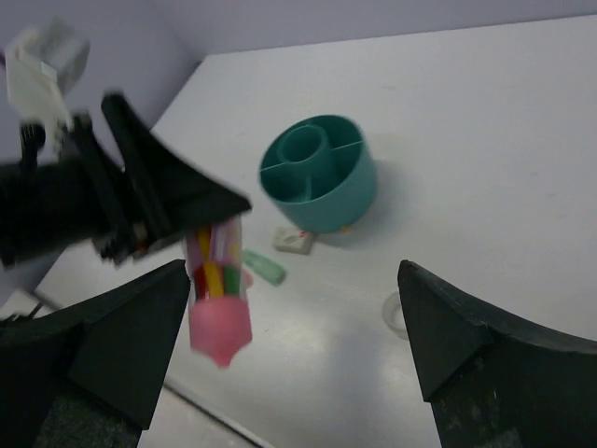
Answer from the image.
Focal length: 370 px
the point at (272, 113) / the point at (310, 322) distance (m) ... 0.43
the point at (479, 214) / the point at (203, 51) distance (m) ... 0.85
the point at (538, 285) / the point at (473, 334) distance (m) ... 0.36
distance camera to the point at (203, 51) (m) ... 0.97
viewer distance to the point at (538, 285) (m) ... 0.37
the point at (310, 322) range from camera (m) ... 0.46
